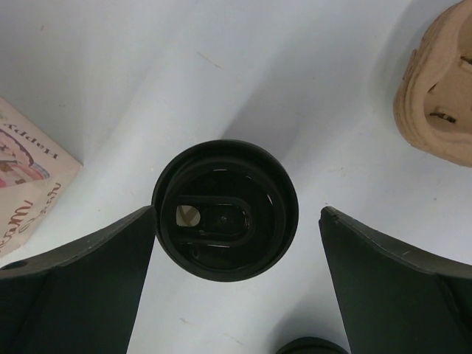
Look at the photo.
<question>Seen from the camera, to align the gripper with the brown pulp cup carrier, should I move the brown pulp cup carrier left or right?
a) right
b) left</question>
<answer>b</answer>
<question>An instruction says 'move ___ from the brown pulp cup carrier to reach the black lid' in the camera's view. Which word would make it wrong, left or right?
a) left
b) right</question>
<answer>b</answer>
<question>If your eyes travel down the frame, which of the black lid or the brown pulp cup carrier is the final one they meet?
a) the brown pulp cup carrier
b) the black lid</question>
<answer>b</answer>
